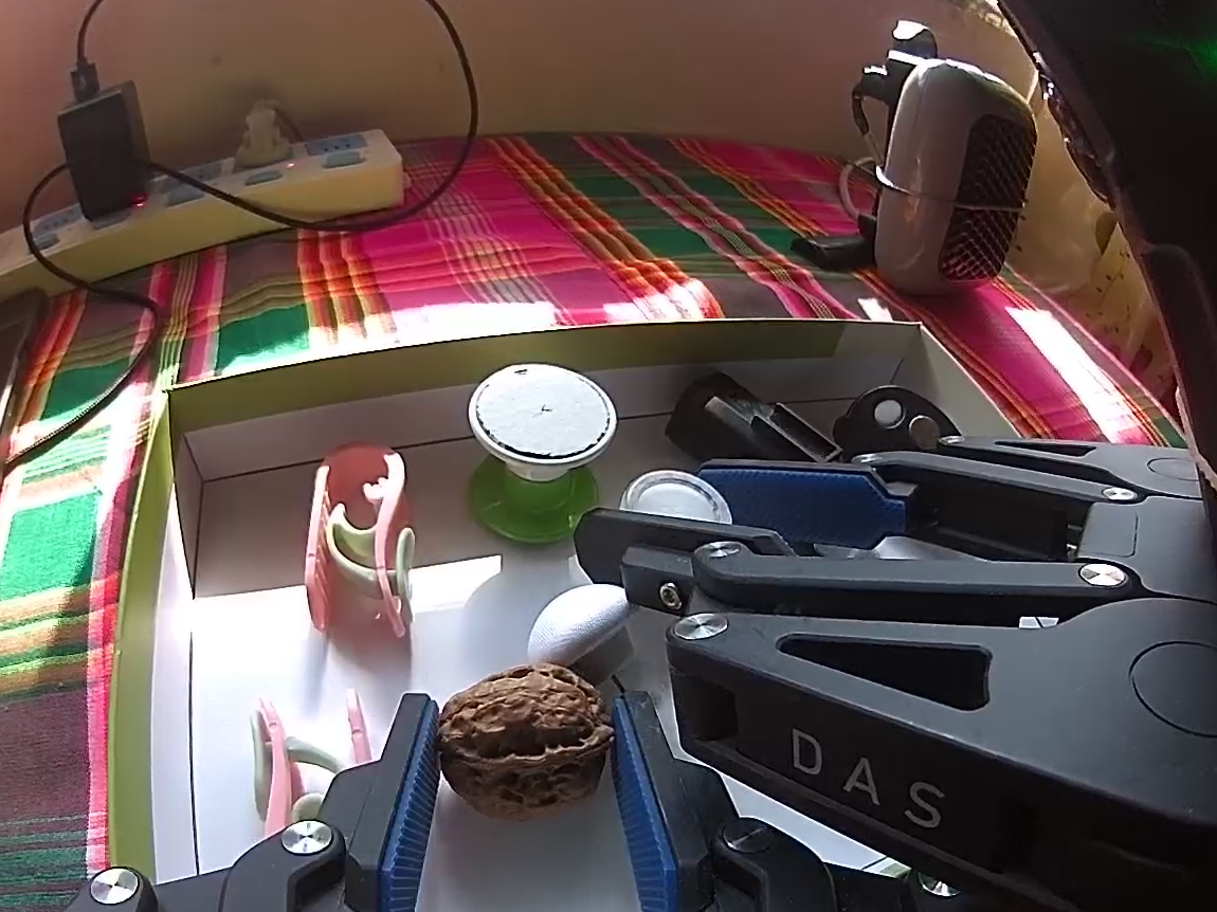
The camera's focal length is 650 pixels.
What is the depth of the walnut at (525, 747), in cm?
11.4
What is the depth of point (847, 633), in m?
0.07
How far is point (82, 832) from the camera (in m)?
0.11
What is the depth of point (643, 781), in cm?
9.1
